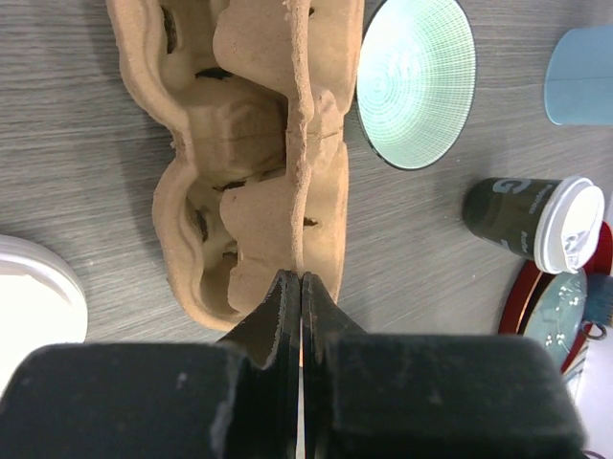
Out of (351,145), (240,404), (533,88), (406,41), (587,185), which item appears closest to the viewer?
(240,404)

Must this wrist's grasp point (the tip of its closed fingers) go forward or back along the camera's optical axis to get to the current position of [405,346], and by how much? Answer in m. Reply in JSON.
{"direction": "back", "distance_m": 0.115}

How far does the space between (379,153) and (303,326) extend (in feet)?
0.558

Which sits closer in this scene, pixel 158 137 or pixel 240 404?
pixel 240 404

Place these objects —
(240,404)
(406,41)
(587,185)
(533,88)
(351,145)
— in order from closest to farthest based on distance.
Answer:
(240,404)
(406,41)
(351,145)
(587,185)
(533,88)

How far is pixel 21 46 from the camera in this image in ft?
0.568

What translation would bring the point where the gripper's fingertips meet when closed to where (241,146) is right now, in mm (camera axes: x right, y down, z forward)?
(-27, -58, 28)

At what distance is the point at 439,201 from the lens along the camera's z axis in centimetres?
37.2

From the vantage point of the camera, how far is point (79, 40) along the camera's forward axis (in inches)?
7.25

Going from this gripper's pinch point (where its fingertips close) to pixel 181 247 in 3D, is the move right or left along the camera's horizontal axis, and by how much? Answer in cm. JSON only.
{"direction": "left", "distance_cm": 5.7}

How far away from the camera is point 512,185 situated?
355 millimetres

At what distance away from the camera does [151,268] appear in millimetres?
234

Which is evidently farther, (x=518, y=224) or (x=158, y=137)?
(x=518, y=224)

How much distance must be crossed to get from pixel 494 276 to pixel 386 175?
0.824ft

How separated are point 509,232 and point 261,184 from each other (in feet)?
0.921

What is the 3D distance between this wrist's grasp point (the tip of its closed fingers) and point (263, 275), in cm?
2.0

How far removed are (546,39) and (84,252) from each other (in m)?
0.482

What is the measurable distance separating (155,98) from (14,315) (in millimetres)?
122

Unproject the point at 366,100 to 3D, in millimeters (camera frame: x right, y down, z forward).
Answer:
(39, -86, 246)

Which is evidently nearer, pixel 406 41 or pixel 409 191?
pixel 406 41

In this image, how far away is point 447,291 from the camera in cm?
42.4

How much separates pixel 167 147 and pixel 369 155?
0.159 meters

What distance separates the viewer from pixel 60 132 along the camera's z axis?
0.623 feet

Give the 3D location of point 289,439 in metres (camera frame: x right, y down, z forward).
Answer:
(-0.004, 0.043, 0.078)

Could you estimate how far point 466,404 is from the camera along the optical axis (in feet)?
0.101

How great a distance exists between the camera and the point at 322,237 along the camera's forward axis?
0.582 feet

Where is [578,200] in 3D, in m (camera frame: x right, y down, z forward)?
(0.229, -0.026, 0.314)
